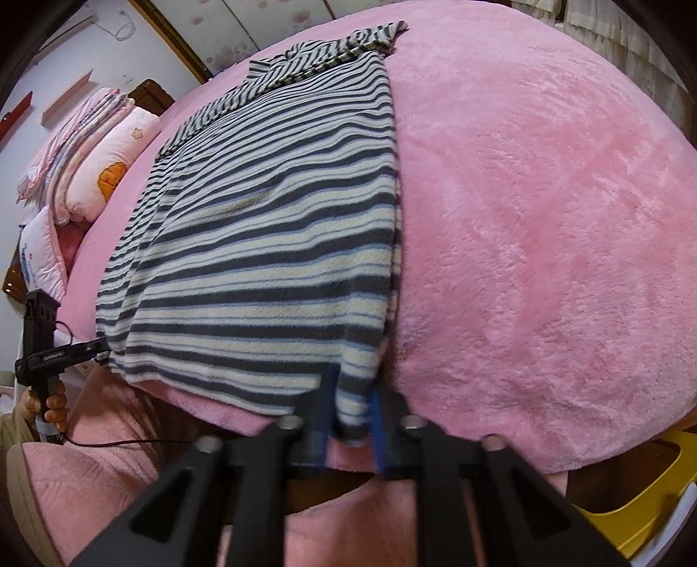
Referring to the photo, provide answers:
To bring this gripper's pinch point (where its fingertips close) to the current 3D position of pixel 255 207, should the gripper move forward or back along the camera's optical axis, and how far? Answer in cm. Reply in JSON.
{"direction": "forward", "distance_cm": 2.2}

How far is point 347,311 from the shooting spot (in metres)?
0.10

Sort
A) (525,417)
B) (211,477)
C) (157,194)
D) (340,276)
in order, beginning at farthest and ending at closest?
(157,194) → (340,276) → (525,417) → (211,477)

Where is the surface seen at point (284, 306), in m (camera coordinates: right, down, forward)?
(-0.029, 0.003, 0.115)

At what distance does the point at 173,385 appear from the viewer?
0.14 metres

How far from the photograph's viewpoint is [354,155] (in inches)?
5.25

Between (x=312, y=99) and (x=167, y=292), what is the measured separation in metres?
0.20

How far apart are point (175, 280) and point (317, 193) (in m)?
0.12

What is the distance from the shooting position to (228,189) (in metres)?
0.17

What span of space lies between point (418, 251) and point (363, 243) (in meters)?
0.02

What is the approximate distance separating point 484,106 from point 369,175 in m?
0.09

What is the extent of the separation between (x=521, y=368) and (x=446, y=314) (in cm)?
3.6

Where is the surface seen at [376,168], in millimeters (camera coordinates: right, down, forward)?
(13, -66, 122)

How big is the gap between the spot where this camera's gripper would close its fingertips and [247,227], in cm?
10.2

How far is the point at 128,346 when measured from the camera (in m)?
0.16

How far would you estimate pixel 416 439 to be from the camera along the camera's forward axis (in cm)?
7.1

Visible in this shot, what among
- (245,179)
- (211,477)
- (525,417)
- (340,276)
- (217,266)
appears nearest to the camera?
(211,477)

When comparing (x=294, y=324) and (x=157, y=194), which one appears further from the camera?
(x=157, y=194)

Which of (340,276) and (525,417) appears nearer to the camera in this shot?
(525,417)

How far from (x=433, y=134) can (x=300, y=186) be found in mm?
79

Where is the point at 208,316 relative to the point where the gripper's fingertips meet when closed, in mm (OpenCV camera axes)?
(-80, -27, 3)

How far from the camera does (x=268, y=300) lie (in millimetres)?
119

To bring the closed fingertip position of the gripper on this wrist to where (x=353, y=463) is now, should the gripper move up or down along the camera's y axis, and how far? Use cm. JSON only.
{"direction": "down", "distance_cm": 3.4}

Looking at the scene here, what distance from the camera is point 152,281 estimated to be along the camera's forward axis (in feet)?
0.56

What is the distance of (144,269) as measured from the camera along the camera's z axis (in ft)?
0.58

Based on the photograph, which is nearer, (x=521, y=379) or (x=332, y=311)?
(x=521, y=379)

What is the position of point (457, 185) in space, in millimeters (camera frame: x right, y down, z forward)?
(48, -51, 105)
